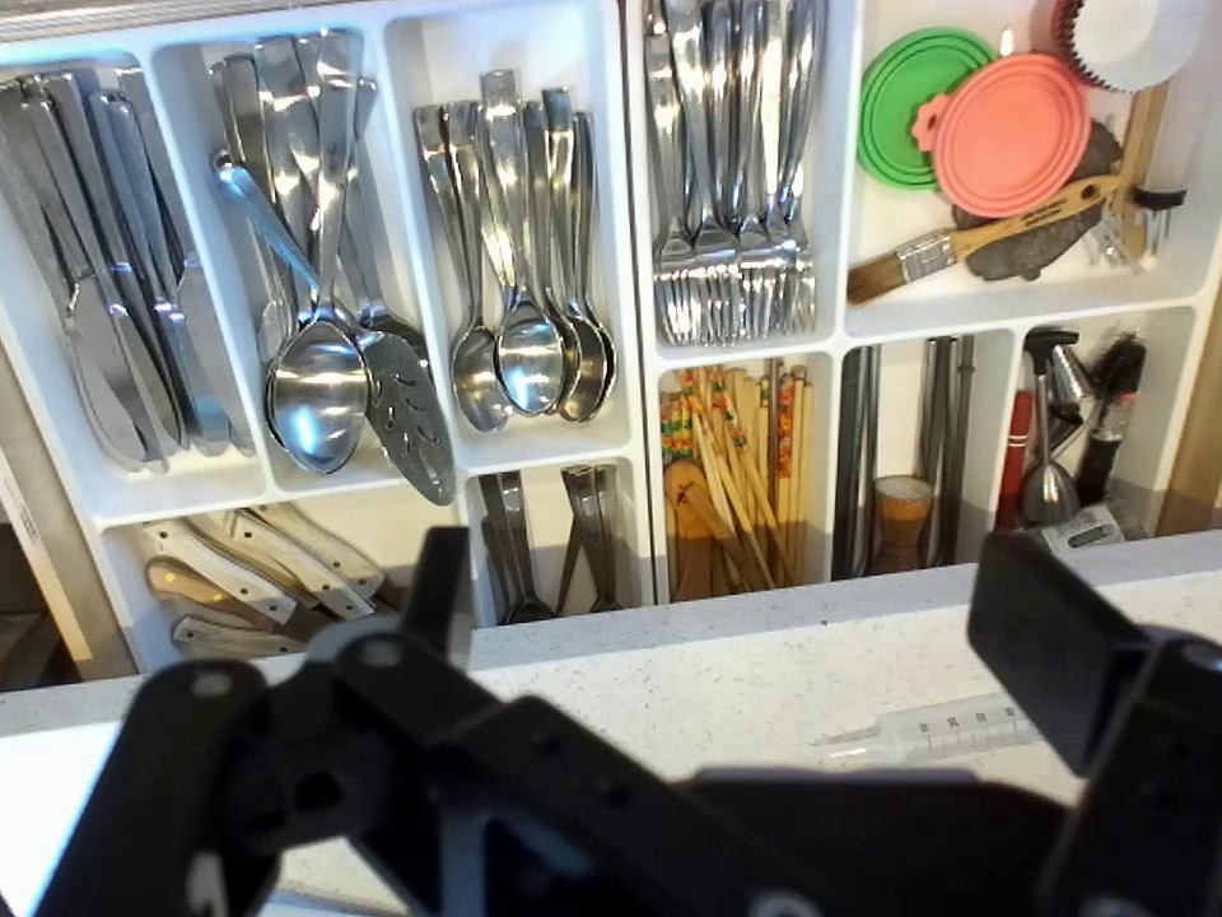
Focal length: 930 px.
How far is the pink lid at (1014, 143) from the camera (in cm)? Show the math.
Physical size ≈ 8.9 cm
Endpoints: (974, 75), (1047, 198)
Apparent size = √((1047 - 974)² + (198 - 75)²) = 143 px
Depth = focal length × physical size / apparent size = 930 × 8.9 / 143 = 57.9 cm
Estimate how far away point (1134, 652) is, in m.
0.124
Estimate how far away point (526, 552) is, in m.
0.685
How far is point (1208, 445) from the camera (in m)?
0.632
